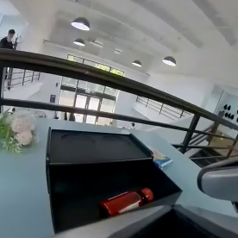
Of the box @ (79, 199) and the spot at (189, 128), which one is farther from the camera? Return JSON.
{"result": "spot at (189, 128)"}
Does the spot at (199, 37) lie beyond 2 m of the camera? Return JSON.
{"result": true}
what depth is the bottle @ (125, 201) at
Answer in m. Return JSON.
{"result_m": 0.20}
